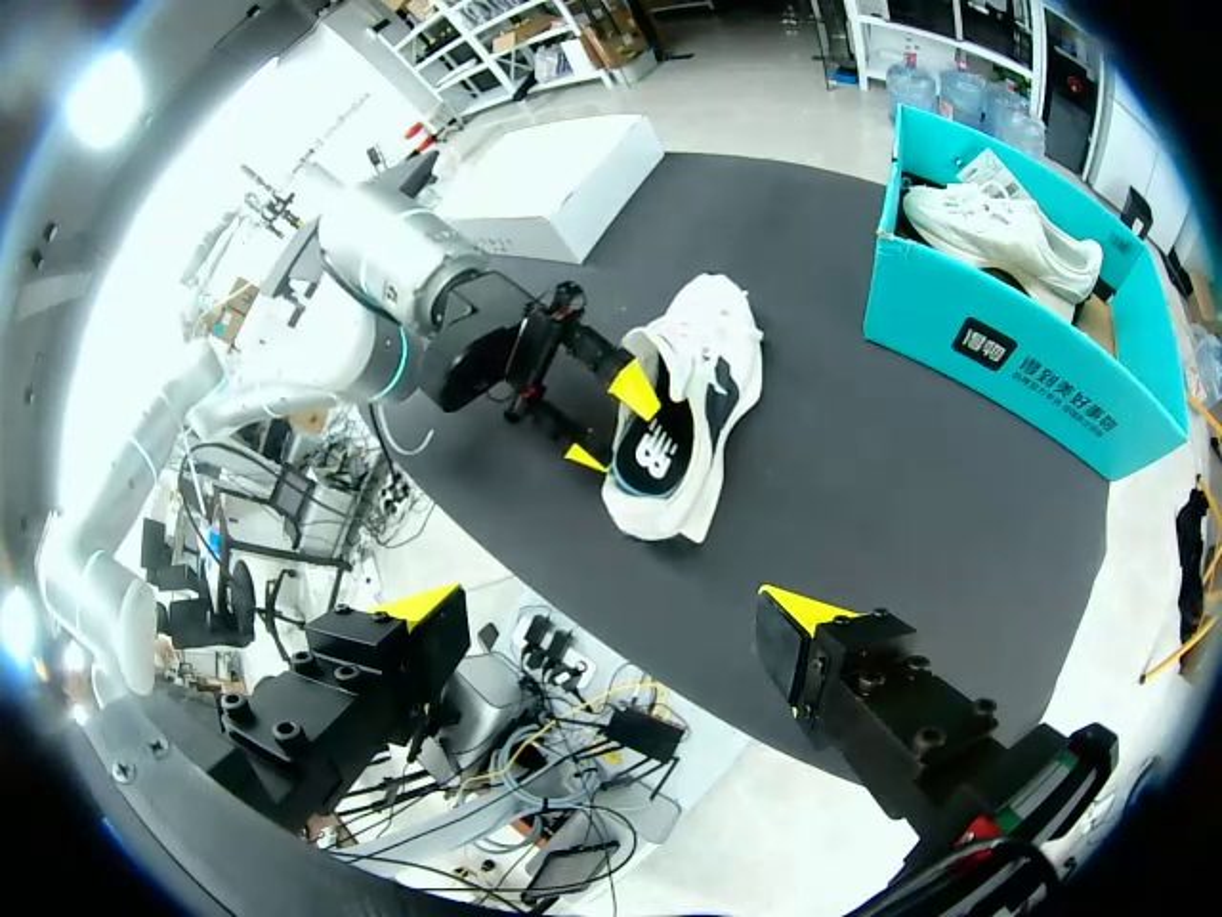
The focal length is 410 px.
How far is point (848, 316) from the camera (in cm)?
37.8
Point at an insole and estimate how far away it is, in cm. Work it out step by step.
Location: (652, 459)
Endpoints: (632, 420), (692, 450)
Apparent span = sqrt((692 - 632)^2 + (450 - 420)^2) = 67 px
Physical span ≈ 5.6 cm
Depth = focal length * physical span / apparent span = 410 * 5.6 / 67 = 34.3 cm
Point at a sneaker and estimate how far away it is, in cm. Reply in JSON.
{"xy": [697, 352], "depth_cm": 34.4}
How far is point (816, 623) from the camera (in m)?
0.077
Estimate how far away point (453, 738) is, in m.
0.864
